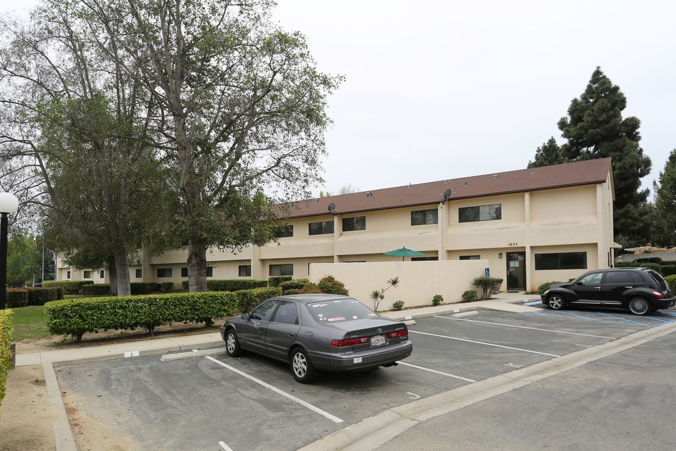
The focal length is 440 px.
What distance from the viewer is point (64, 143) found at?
19.7 m

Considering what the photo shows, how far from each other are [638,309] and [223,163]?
15554 millimetres

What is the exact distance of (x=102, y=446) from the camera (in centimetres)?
503

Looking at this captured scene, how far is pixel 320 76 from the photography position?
1716 centimetres

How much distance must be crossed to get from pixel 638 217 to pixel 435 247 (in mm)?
19620

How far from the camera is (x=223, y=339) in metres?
10.3

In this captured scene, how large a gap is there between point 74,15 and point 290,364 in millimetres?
18062

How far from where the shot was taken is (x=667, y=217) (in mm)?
31641

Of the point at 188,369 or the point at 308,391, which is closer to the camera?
the point at 308,391

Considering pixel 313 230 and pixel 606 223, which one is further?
pixel 313 230

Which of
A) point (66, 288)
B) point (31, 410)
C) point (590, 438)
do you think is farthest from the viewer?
point (66, 288)

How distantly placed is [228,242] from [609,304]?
14155 millimetres

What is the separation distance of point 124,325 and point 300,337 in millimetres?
6760

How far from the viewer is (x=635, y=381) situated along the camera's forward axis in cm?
729

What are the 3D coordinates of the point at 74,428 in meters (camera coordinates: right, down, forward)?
(-3.31, 2.55, 5.55)

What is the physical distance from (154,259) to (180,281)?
482 centimetres

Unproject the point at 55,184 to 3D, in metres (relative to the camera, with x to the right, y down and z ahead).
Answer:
(-12.75, -1.85, 19.91)

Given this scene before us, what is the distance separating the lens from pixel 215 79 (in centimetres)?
1823

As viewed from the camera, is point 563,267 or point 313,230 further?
point 313,230

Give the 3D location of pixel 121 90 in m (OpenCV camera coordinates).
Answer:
(-11.04, -6.89, 22.53)

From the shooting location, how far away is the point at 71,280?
50.9 meters

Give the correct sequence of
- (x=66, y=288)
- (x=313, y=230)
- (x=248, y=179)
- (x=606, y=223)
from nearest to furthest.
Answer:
(x=248, y=179), (x=606, y=223), (x=313, y=230), (x=66, y=288)

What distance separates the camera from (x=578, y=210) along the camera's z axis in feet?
76.4
